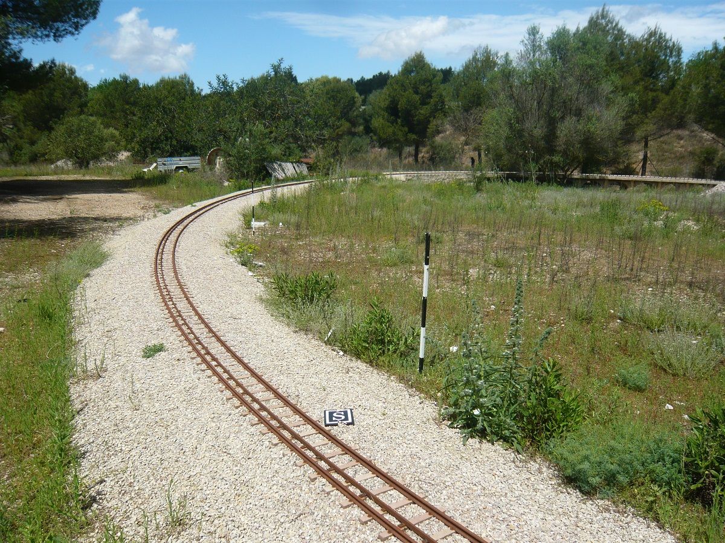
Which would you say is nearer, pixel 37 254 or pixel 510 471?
pixel 510 471

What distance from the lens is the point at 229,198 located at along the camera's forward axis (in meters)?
28.0

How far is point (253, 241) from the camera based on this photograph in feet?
61.8

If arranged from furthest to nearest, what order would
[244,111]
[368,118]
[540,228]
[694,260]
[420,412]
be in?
[368,118]
[244,111]
[540,228]
[694,260]
[420,412]

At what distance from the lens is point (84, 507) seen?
17.1ft

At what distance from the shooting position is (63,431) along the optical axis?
6086mm

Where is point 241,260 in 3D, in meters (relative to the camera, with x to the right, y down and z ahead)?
(-3.76, -0.35, 16.27)

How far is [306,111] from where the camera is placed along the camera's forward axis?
138ft

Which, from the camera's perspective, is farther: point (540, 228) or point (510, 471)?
point (540, 228)

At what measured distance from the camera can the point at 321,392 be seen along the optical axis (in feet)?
24.8

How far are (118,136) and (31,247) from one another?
37.3m

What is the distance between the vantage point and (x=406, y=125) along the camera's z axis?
187 feet

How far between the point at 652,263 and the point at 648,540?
11953mm

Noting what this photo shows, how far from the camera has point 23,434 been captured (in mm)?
6562

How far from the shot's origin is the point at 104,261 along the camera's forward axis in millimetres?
15172

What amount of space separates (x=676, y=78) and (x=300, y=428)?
154 ft

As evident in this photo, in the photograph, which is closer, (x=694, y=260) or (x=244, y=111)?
(x=694, y=260)

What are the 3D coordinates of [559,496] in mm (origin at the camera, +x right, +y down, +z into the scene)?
(2035, 2322, 5379)

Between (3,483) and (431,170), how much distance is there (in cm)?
4277

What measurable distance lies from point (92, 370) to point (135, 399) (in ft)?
4.65

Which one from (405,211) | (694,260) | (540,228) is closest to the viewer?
(694,260)

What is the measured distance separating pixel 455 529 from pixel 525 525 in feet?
2.22

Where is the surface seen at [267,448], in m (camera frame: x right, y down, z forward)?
(-1.11, 2.08, 6.11)
